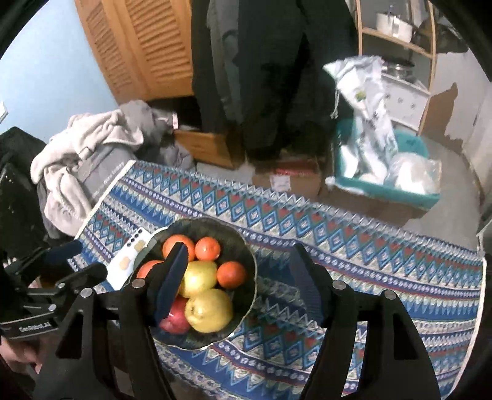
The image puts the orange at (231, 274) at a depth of 279mm.
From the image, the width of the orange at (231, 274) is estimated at 47mm.
